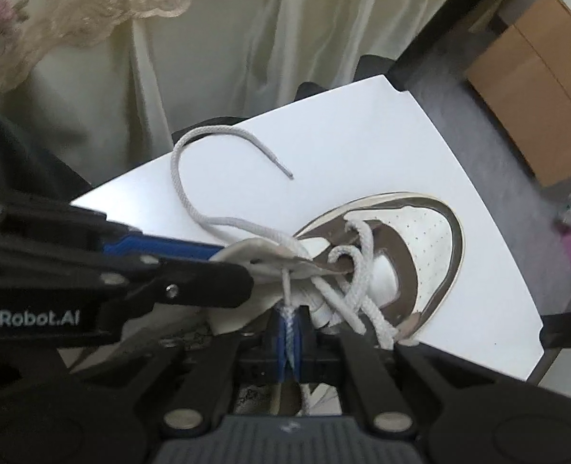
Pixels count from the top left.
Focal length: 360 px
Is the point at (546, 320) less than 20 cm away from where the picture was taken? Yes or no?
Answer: no
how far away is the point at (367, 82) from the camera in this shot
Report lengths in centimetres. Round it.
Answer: 31 cm
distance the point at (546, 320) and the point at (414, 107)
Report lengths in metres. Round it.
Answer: 0.27 m
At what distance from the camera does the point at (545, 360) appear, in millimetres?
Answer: 705 mm
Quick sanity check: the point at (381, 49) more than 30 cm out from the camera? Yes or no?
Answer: yes
